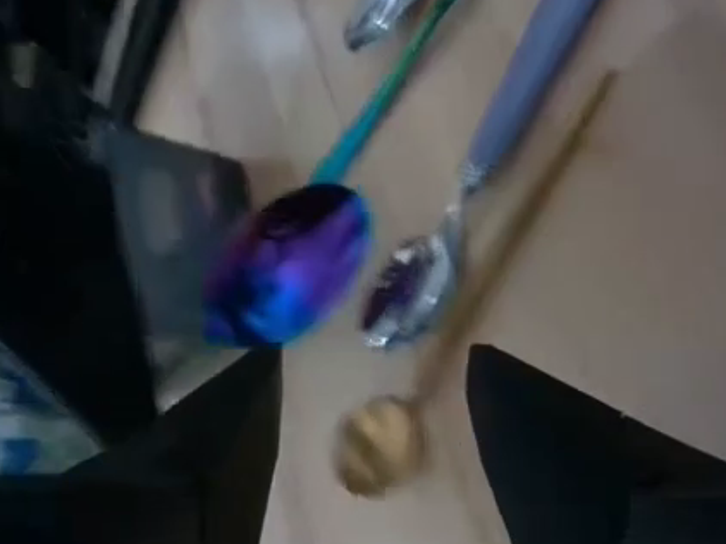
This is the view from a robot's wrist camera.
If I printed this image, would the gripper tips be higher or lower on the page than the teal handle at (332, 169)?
lower

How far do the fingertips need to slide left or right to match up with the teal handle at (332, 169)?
left by 1.1 cm

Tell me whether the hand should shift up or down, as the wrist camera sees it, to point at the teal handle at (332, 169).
up

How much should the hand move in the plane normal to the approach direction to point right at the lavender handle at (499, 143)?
right by 4.3 cm, up by 3.5 cm

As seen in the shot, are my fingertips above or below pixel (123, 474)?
above

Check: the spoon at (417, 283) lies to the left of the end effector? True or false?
false

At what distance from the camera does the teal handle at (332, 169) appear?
27.0 cm

